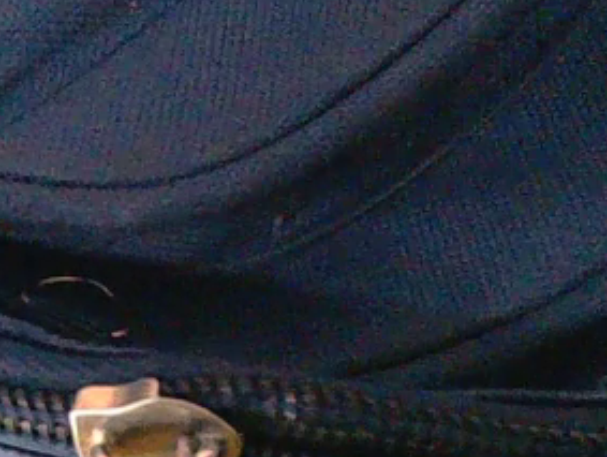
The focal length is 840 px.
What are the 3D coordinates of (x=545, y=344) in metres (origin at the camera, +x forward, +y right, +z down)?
(0.111, 0.030, 0.015)

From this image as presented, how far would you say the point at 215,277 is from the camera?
0.114 meters

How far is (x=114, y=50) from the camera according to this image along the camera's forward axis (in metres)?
0.111

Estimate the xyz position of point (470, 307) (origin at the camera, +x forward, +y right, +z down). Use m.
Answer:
(0.111, 0.021, 0.010)

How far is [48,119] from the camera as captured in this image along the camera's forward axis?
111 mm

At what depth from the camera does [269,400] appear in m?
0.078

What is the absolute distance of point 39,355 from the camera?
8.3 cm

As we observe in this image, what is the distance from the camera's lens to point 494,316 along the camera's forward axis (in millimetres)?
110

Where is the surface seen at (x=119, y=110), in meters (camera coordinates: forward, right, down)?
(0.110, -0.024, -0.016)

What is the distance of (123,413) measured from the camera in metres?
0.074

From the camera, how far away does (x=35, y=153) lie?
0.110 m

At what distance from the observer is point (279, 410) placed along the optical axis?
78 mm
